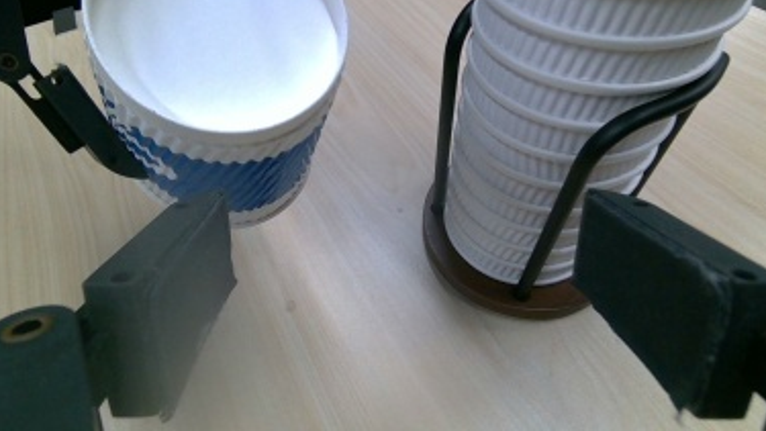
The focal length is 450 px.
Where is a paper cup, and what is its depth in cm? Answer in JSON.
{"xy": [217, 19], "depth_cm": 10.7}
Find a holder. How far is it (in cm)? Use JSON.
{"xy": [523, 301], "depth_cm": 21.6}
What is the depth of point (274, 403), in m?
0.21
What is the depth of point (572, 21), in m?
0.12
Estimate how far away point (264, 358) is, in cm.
22.0
